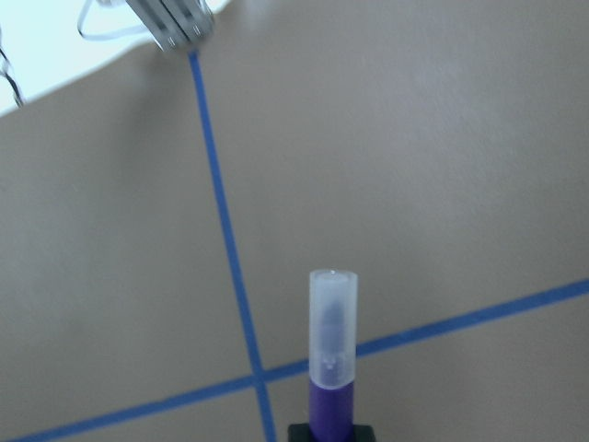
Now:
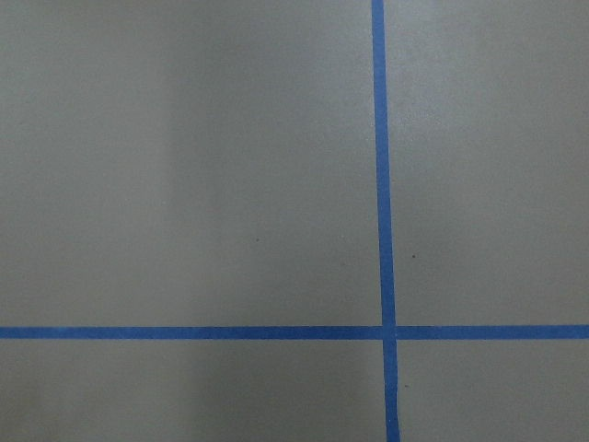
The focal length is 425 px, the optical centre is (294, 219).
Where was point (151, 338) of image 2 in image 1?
[509, 315]
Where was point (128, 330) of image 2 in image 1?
[478, 314]
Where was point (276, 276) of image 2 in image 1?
out of view
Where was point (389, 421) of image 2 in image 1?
out of view
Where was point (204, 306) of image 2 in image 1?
[555, 265]
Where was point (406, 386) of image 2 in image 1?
out of view
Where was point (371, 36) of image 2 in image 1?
out of view
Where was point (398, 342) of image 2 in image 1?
out of view
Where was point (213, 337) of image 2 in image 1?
[581, 293]
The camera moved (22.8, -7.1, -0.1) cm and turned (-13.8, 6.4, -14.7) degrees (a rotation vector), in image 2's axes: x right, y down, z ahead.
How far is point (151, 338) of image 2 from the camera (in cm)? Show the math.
In image 1: (509, 315)
Lens distortion: small
Corrected for the turn = (509, 315) rotated by (13.8, -6.4, 14.7) degrees = (430, 251)
Parallax in x = 430 − 151 = 279 px
Pixels from centre = 430 − 294 = 136 px
Depth = (focal length × move right − pixels from centre × move ahead) / parallax = (425 × 22.8 − 136 × (-0.1)) / 279 = (9690 − (-13.6)) / 279 = 9703.6 / 279 = 34.8 cm
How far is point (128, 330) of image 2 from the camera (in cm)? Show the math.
In image 1: (478, 314)
Lens distortion: small
Corrected for the turn = (478, 314) rotated by (13.8, -6.4, 14.7) degrees = (404, 244)
Parallax in x = 404 − 128 = 276 px
Pixels from centre = 404 − 294 = 110 px
Depth = (focal length × move right − pixels from centre × move ahead) / parallax = (425 × 22.8 − 110 × (-0.1)) / 276 = (9690 − (-11)) / 276 = 9701 / 276 = 35.1 cm
